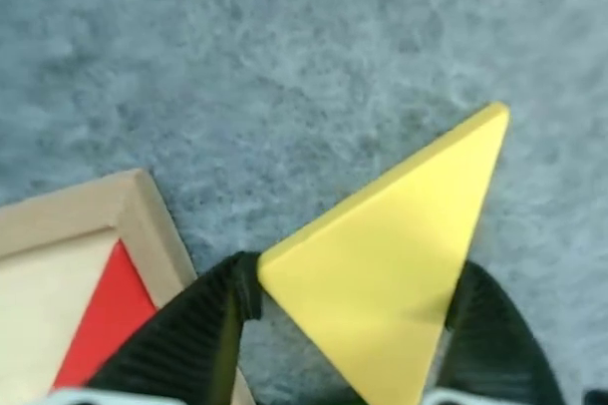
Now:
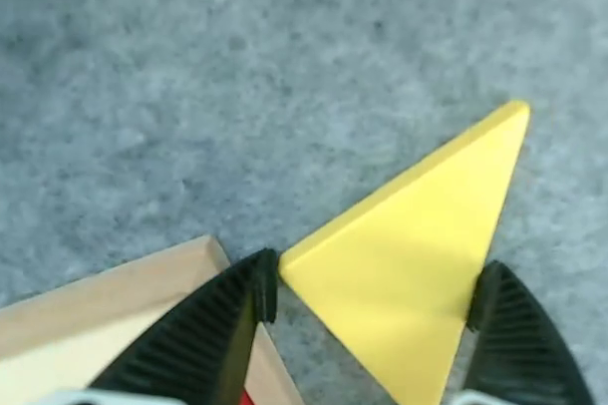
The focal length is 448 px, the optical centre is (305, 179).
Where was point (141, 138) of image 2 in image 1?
[70, 49]
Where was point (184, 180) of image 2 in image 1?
[119, 106]
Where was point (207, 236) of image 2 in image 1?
[138, 170]
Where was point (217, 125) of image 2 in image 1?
[159, 46]
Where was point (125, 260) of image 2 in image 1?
[47, 190]
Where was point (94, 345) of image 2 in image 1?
[9, 280]
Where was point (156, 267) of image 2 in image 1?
[80, 199]
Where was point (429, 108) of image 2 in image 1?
[389, 53]
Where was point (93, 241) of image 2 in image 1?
[14, 166]
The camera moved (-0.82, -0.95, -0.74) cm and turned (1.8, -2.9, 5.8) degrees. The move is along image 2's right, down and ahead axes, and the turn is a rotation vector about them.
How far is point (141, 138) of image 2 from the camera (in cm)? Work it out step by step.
Same point in image 1: (70, 49)
Lens distortion: small
Corrected for the turn = (70, 49) rotated by (-1.8, 2.9, -5.8) degrees = (89, 90)
Shift in x = 89 − 141 = -52 px
Pixels from centre = 89 − 305 = -216 px
Depth = (focal length × move right − pixels from centre × move ahead) ÷ shift = (448 × (-0.82) − (-216) × (-0.74)) ÷ (-52) = (-367.36 − 159.84) ÷ (-52) = -527.2 ÷ (-52) = 10.1 cm
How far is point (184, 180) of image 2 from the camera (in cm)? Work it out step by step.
Same point in image 1: (119, 106)
Lens distortion: small
Corrected for the turn = (119, 106) rotated by (-1.8, 2.9, -5.8) degrees = (140, 139)
Shift in x = 140 − 184 = -44 px
Pixels from centre = 140 − 305 = -165 px
Depth = (focal length × move right − pixels from centre × move ahead) ÷ shift = (448 × (-0.82) − (-165) × (-0.74)) ÷ (-44) = (-367.36 − 122.1) ÷ (-44) = -489.46 ÷ (-44) = 11.1 cm
